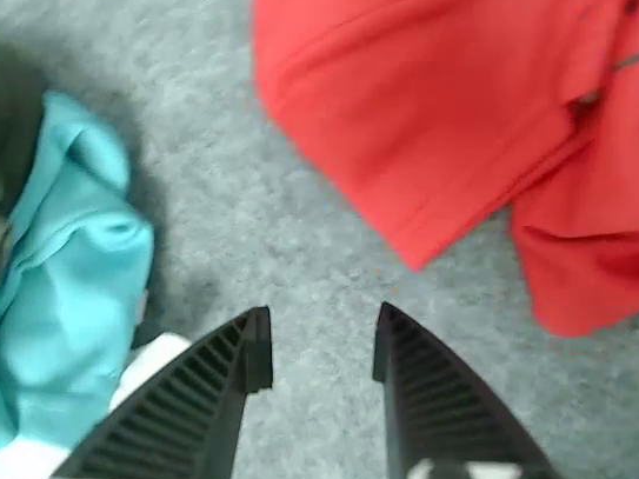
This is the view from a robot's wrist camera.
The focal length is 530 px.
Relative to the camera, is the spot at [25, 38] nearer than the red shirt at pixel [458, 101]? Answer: No.
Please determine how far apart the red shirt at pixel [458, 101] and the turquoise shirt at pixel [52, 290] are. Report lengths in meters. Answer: Around 0.168 m.
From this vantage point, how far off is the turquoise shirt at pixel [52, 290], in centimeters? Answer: Around 20.1 cm.
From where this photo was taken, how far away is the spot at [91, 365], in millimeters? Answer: Around 193 mm.
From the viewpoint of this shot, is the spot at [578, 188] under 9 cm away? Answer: No.
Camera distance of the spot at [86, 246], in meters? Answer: Around 0.204 m.
